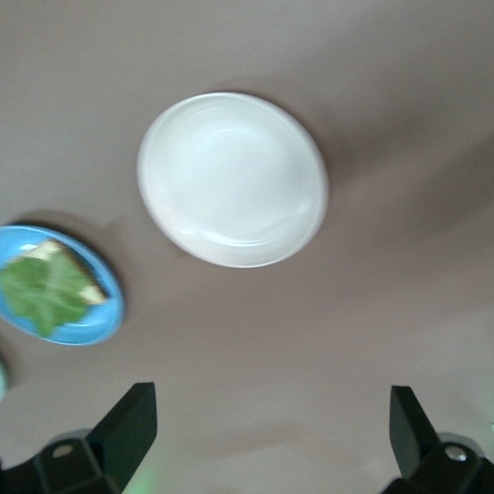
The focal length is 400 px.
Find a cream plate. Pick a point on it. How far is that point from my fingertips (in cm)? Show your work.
Where the fingertips would meet: at (276, 393), depth ≈ 16.4 cm
Cream plate: at (233, 180), depth ≈ 44.2 cm
Ahead = object depth − fingertip depth = 44.2 − 16.4 = 27.8 cm
Right of the fingertips ≈ -6.7 cm
Down from the fingertips ≈ -13.5 cm
Distance = √(ahead² + right² + down²) = √(27.8² + (-6.7)² + (-13.5)²) = 31.6 cm
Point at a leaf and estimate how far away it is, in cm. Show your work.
Pixel: (40, 288)
Edge pixels: (29, 257), (63, 323)
Span in the image = √((63 − 29)² + (323 − 257)²) = 74 px
True span ≈ 10.3 cm
Depth = focal length × true span / span in the image = 400 × 10.3 / 74 = 55.7 cm
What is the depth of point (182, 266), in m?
0.517
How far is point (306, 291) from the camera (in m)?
0.520
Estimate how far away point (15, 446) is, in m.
0.796
